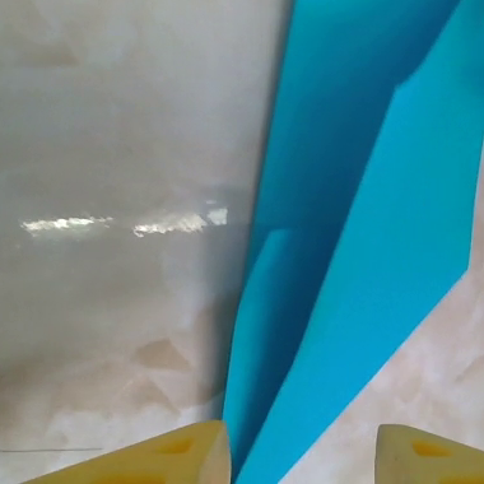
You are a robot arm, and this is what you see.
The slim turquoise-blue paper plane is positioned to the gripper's right.
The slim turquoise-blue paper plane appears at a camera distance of 155 mm.
